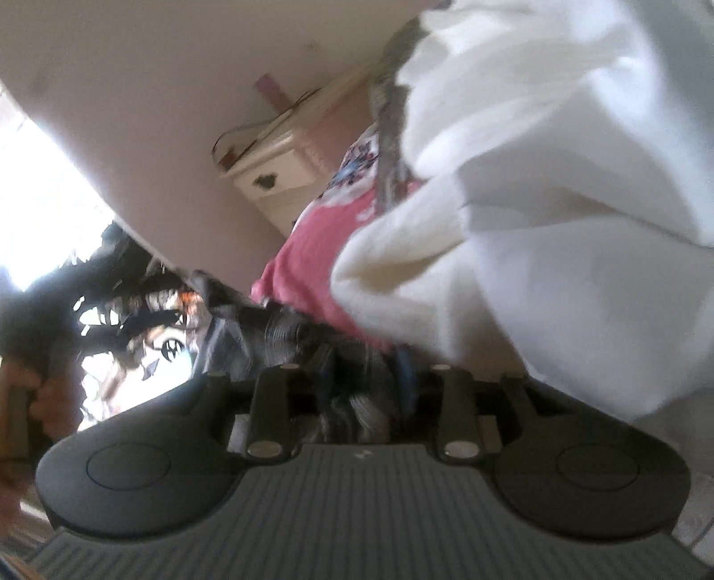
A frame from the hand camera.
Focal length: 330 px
how far is it the surface at [243, 142] to the surface at [277, 38]
I need it in cm. A rough figure will do. Answer in JSON.
Answer:
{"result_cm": 40}
how far away is the surface at [374, 33] from the surface at [170, 354]
I need it in cm. A rough figure will do. Answer in JSON.
Answer:
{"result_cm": 186}
Judging by depth only, is the surface at [243, 142] nearer to the viewer than the surface at [170, 354]? Answer in JSON.
Answer:
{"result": true}
what's the gap in depth from the surface at [322, 220] to the surface at [277, 38]
I need it in cm. A rough figure will do. Answer in JSON.
Answer:
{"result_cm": 51}
How far away does the surface at [144, 184] sit from the point where this was shot (cm)? A rough figure will do. Answer in JSON.
Answer:
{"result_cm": 104}
Given the surface at [374, 33] and the surface at [472, 500], return the one closer to the camera. Answer in JSON.
Answer:
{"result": "surface at [472, 500]"}
For the log: distance between the surface at [322, 220] and the surface at [144, 184] (cm)? A rough figure will do. Answer in JSON.
Answer:
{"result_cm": 106}
